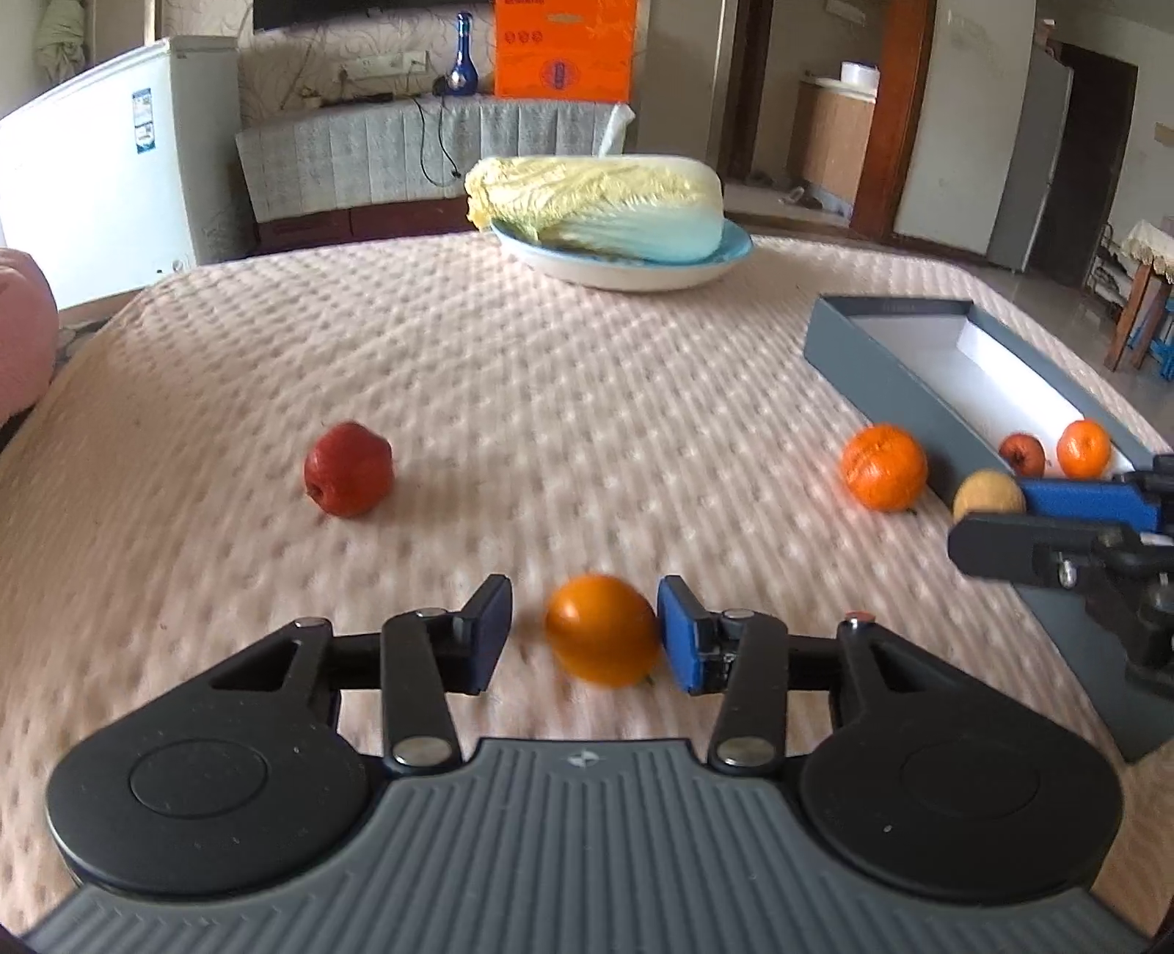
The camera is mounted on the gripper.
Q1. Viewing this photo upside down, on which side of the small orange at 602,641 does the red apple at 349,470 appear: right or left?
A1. right

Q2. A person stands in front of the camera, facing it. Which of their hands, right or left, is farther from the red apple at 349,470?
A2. left

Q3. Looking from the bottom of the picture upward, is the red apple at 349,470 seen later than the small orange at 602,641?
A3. yes

